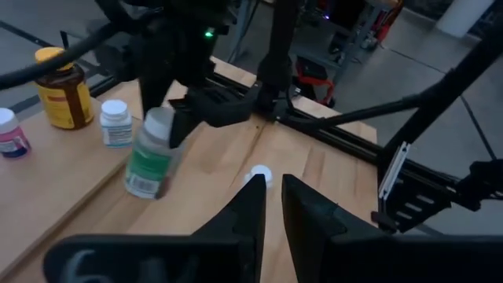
2.6 inches of clearance, enough for the white bottle at (115, 120)?
Answer: Yes.
What length does the white bottle at (115, 120) have? Tell me briefly.
Answer: About 3.5 inches, I think.
